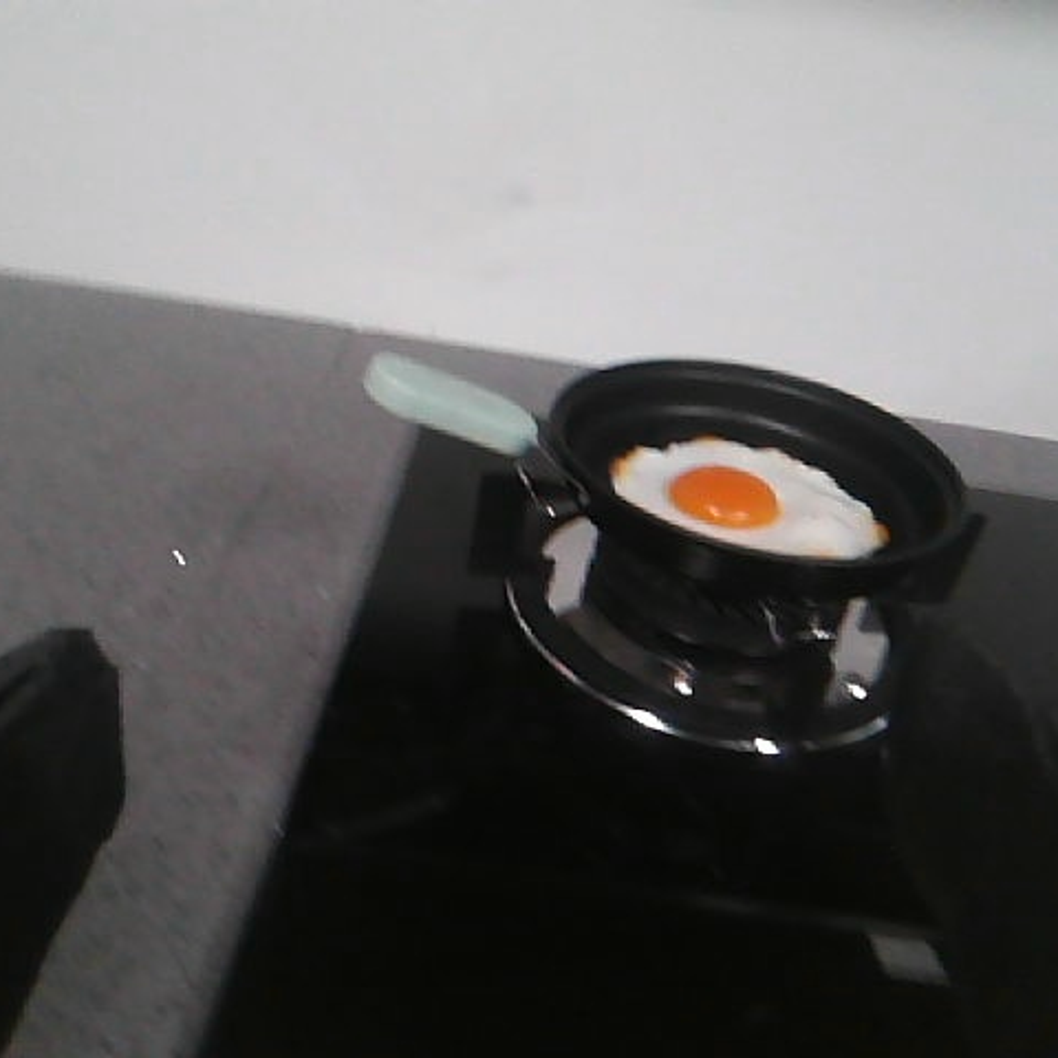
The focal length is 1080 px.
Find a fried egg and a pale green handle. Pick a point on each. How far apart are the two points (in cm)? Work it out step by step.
Fried egg: at (746, 499), depth ~ 41.5 cm
Pale green handle: at (452, 404), depth ~ 37.4 cm
Gap across the image ~ 11.5 cm
Depth gap = 41.5 - 37.4 = 4.1 cm
Total distance = sqrt(gap across the image**2 + depth gap**2) = sqrt(11.5**2 + 4.1**2) = 12.2 cm
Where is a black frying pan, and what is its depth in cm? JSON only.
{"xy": [715, 397], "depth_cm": 50.8}
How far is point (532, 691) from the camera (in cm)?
41.1
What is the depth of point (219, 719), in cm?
38.0
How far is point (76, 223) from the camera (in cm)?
68.1
